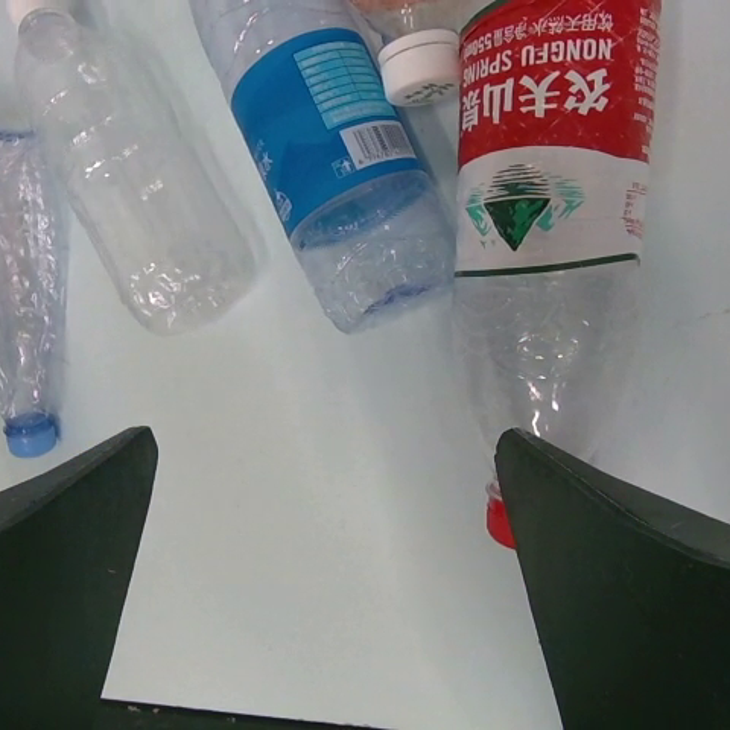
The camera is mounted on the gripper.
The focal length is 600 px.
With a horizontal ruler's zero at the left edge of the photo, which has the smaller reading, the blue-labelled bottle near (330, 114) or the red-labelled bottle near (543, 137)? The blue-labelled bottle.
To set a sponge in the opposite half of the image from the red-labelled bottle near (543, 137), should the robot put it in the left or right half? Left.
